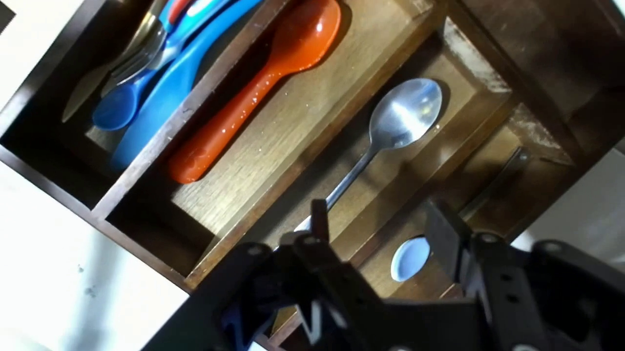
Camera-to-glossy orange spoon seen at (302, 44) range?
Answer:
Measured from the camera, the glossy orange spoon seen at (302, 44) is 0.234 m away.
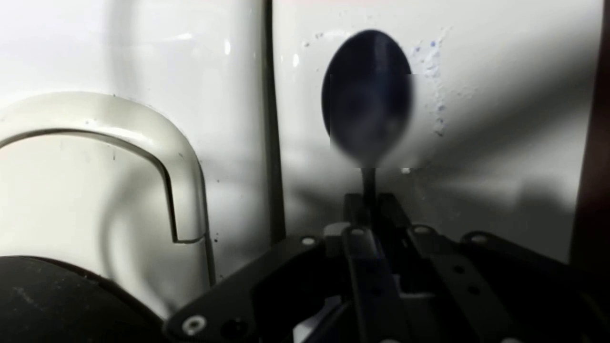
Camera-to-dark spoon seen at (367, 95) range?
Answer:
Measured from the camera, the dark spoon seen at (367, 95) is 0.152 m away.
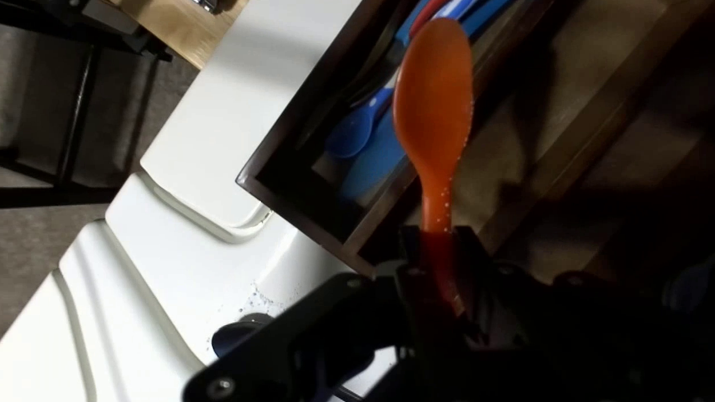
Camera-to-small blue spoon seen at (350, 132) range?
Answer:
Measured from the camera, the small blue spoon seen at (350, 132) is 0.254 m away.
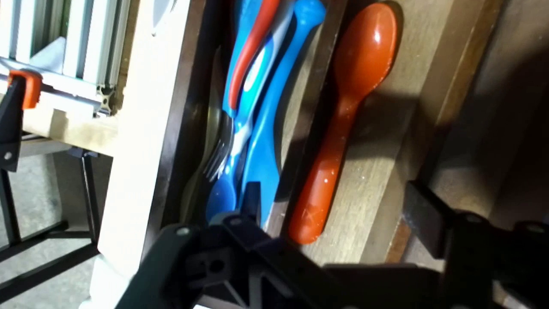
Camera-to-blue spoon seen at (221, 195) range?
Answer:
Measured from the camera, the blue spoon seen at (221, 195) is 0.213 m away.
